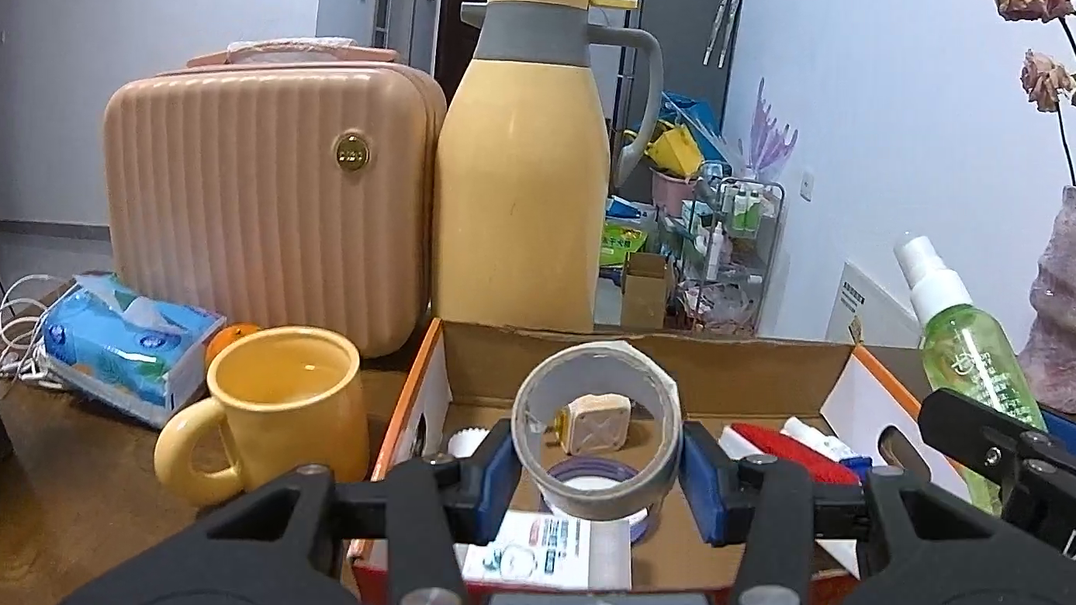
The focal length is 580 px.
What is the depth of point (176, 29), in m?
2.057
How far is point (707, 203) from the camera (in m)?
2.130
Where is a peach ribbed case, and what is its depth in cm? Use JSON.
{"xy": [236, 213], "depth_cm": 38.0}
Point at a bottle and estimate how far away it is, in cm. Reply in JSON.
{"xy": [968, 357], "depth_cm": 15.7}
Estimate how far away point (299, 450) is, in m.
0.276
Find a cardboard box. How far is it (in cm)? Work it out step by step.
Location: (645, 280)
Edge pixels: (622, 290), (668, 293)
Apparent size = sqrt((668 - 622)^2 + (293 - 290)^2) = 46 px
Physical size ≈ 17.5 cm
Distance = focal length * physical size / apparent size = 580 * 17.5 / 46 = 220.7 cm
